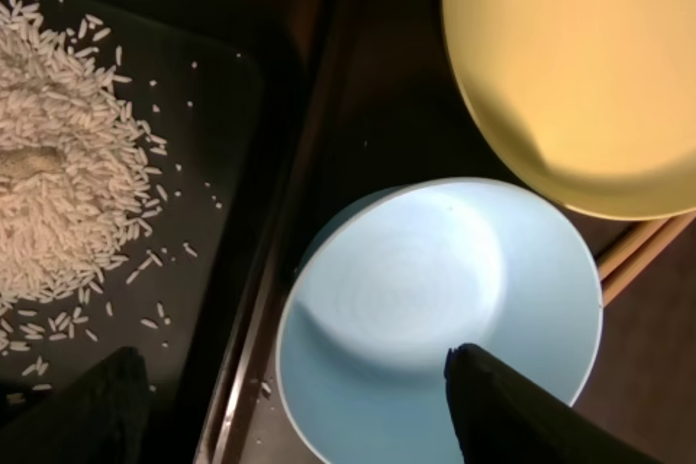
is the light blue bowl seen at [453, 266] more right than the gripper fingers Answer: Yes.
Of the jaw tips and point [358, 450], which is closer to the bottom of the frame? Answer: Point [358, 450] is closer to the bottom edge than the jaw tips.
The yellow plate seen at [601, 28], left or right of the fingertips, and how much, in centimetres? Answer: Compared with the fingertips, the yellow plate seen at [601, 28] sits off to the side by 13 centimetres to the right.
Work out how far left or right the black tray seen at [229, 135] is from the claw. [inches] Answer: Compared with the fingertips, the black tray seen at [229, 135] sits off to the side by 1 inch to the left.
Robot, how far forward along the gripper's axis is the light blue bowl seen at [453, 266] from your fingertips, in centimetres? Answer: The approach-axis offset between the TCP and the light blue bowl seen at [453, 266] is 10 centimetres.
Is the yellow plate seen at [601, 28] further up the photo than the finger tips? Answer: Yes.
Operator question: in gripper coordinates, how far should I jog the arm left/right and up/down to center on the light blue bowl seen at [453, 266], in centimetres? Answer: To center the light blue bowl seen at [453, 266] on the tool axis, the gripper moves 7 centimetres to the right and 4 centimetres down.
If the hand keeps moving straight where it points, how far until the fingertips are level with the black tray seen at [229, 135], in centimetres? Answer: Along the tool axis, the black tray seen at [229, 135] sits beyond the tool tip by 10 centimetres.
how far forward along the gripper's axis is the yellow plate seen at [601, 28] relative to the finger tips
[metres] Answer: The approach-axis offset between the TCP and the yellow plate seen at [601, 28] is 0.13 metres.
